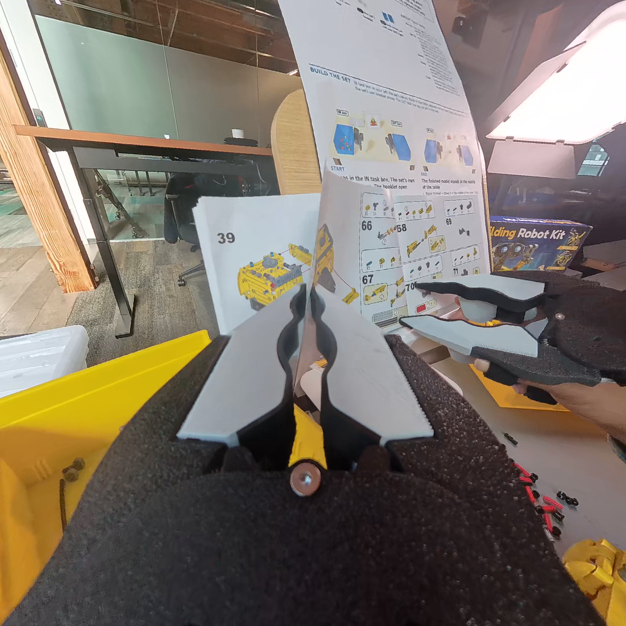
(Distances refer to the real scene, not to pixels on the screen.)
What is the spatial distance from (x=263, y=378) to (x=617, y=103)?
2.359 feet

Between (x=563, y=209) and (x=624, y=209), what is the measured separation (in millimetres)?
1558

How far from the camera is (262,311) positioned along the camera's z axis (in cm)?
11.0

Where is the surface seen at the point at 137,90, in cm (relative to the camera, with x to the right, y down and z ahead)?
(-172.9, -219.2, 259.1)

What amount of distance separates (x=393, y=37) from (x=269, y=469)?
444 millimetres

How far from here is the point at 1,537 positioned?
18.5 cm

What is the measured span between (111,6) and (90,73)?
1.973 feet

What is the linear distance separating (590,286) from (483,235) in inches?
7.01

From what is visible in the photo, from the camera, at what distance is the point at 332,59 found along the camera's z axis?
0.22 m

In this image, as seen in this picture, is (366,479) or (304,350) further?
(304,350)

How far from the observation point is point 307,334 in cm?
15.0

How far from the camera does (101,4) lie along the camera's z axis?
7.573 feet

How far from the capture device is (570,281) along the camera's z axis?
0.700 feet

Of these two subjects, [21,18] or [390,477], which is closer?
[390,477]

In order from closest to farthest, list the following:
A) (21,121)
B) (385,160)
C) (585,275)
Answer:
1. (385,160)
2. (585,275)
3. (21,121)

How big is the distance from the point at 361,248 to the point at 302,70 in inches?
5.67

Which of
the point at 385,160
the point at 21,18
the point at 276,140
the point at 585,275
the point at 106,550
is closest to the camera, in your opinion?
the point at 106,550

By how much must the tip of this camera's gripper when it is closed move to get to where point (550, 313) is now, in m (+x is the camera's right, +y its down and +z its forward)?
(0.189, 0.015, 0.057)

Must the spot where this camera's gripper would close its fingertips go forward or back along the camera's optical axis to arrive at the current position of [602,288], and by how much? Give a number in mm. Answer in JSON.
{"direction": "forward", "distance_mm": 48}

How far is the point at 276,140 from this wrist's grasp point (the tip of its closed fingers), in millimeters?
125

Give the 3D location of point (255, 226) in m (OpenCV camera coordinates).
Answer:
(-0.041, -0.061, 0.184)

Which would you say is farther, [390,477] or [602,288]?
[602,288]

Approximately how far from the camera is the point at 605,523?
275 millimetres

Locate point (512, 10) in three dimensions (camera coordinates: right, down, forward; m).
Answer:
(1.167, -1.775, 1.540)

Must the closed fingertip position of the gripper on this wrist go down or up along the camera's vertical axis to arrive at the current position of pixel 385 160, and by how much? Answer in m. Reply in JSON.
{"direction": "up", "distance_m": 0.132}

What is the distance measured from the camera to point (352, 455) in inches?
2.89

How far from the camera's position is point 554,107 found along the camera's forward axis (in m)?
0.45
